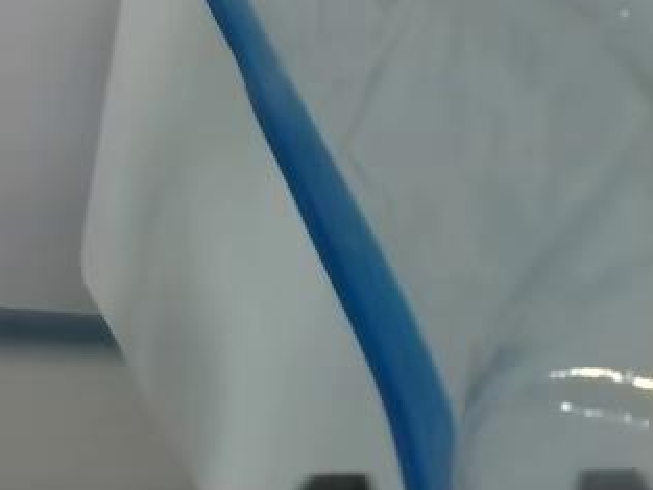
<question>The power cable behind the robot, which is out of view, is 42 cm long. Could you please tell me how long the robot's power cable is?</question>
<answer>42 cm</answer>
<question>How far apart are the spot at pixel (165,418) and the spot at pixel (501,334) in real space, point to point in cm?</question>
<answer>31</answer>
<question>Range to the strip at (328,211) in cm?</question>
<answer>45</answer>
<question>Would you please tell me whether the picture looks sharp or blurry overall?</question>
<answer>Rather blurry</answer>
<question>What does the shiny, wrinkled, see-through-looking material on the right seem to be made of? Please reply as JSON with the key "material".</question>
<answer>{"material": "plastic"}</answer>
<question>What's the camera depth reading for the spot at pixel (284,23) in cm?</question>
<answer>52</answer>
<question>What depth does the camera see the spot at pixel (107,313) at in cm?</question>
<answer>73</answer>
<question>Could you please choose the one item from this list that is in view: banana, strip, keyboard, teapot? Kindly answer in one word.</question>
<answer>Strip</answer>
